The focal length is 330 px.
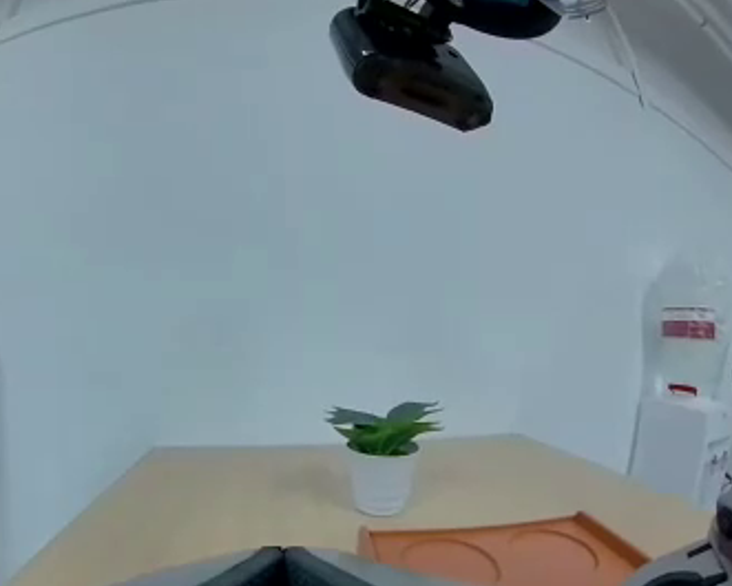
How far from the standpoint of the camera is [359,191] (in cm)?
86.6

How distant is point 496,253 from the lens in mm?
958

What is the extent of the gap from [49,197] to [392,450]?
3.203 feet

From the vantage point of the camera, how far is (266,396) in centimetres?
71.0

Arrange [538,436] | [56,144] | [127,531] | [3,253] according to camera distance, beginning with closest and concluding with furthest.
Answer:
[127,531] → [3,253] → [56,144] → [538,436]

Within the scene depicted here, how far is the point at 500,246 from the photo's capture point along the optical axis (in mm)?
966

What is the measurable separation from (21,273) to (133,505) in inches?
27.18

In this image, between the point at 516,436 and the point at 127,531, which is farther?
the point at 516,436

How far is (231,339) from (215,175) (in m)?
0.403

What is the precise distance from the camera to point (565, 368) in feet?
3.233

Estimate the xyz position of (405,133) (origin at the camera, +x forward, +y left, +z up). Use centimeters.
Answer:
(93.9, -11.8, 43.3)

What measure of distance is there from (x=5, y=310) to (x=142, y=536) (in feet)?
2.425

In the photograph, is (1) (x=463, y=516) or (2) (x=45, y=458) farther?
(2) (x=45, y=458)

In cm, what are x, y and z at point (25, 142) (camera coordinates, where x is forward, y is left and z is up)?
(62.6, 86.7, 49.8)

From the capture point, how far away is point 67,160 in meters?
0.657

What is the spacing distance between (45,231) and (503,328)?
1.220 metres

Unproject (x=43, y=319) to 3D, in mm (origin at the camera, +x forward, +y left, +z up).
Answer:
(572, 760, -14)

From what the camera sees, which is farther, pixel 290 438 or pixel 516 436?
pixel 516 436

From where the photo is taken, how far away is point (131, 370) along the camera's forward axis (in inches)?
24.56

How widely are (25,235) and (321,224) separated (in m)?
0.760

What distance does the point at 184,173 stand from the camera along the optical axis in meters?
0.743

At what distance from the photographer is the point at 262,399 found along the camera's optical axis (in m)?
0.706

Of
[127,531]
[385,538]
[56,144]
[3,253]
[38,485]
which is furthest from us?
[56,144]
